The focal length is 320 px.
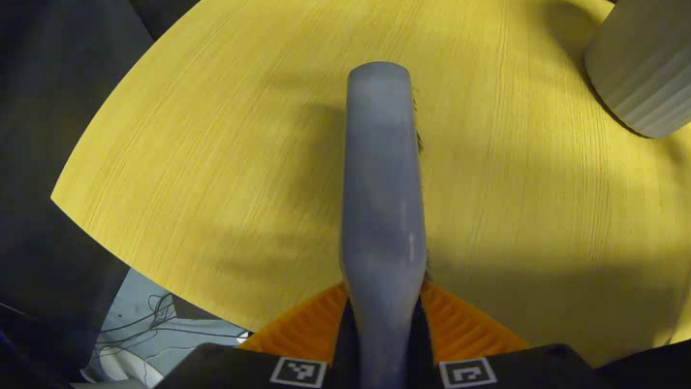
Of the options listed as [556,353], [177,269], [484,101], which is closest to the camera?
[556,353]

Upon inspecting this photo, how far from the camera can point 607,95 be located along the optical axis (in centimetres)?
25.9

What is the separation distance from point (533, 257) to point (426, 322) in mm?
174

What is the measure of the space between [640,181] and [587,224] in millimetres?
119

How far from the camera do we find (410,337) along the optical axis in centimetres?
11.0

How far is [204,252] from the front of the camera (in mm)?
239

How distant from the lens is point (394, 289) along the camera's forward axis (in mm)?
115

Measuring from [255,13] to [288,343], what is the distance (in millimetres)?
404

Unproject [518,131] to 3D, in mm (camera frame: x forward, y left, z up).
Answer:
(263, -169, 65)

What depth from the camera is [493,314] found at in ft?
0.709

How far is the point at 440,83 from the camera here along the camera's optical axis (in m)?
0.281

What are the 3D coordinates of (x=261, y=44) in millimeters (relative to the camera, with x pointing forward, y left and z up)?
(305, 102, 188)

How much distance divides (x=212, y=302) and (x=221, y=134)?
169 millimetres

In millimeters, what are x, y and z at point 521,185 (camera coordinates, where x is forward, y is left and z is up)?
(248, -158, 4)

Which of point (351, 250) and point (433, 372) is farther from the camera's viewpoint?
point (351, 250)

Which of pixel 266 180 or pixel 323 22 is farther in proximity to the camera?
pixel 323 22

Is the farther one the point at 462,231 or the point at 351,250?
the point at 462,231

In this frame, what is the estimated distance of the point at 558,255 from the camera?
22.5cm

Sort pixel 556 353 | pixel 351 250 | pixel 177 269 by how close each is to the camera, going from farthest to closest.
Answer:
pixel 177 269, pixel 351 250, pixel 556 353

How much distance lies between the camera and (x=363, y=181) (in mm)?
130

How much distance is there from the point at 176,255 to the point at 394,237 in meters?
0.209

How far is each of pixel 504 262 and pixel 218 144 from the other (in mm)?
276

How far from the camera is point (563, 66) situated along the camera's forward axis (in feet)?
0.947
